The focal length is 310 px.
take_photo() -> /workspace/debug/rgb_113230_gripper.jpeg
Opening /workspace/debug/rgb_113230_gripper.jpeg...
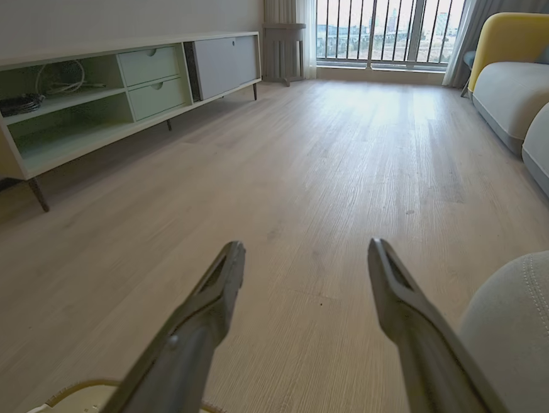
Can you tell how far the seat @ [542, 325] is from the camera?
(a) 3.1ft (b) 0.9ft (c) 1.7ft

(b)

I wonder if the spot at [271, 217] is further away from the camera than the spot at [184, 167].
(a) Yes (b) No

(b)

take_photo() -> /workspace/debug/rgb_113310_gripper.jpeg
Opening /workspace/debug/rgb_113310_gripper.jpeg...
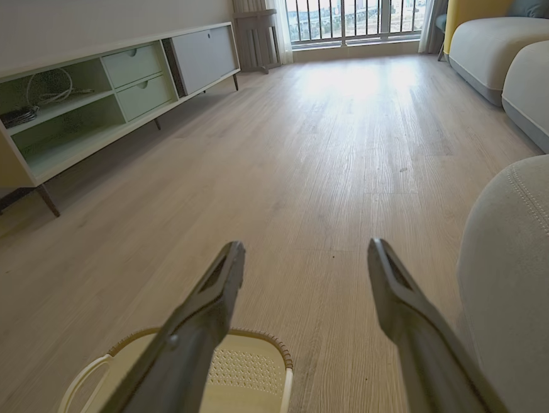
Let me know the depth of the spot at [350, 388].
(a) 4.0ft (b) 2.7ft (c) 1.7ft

(c)

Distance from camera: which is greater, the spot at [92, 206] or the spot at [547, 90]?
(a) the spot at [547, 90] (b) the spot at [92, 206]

(b)

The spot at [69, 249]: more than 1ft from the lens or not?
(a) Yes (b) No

(a)

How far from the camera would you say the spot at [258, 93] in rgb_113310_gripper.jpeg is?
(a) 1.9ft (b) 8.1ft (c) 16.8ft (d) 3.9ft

(b)

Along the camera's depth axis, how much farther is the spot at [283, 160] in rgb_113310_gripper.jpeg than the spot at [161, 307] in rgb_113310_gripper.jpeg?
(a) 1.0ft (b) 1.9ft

(b)

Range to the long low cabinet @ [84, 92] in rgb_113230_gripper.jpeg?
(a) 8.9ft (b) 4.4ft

(b)

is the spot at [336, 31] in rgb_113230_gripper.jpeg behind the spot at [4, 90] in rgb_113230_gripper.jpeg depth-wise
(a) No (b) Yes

(b)

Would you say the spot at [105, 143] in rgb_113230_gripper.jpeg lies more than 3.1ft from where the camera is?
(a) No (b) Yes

(b)

